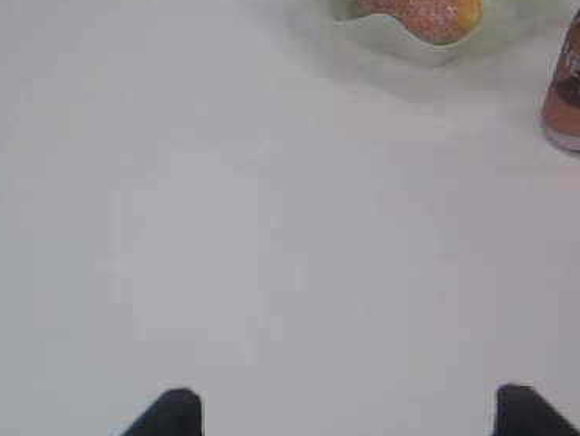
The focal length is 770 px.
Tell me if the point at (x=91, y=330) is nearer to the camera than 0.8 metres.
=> Yep
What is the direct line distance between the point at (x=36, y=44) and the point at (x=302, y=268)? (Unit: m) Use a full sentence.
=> Taking depth into account, the point at (x=36, y=44) and the point at (x=302, y=268) are 0.27 metres apart.
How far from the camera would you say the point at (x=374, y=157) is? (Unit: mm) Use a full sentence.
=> In this image, the depth of the point at (x=374, y=157) is roughly 485 millimetres.
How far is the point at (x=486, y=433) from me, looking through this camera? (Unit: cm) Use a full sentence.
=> Along the camera's viewing axis, the point at (x=486, y=433) is 36 centimetres out.
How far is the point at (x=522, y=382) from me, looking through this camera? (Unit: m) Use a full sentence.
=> The point at (x=522, y=382) appears at a camera distance of 0.38 metres.
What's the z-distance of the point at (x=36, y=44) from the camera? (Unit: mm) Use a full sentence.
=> Looking through the camera, the point at (x=36, y=44) is about 561 millimetres away.
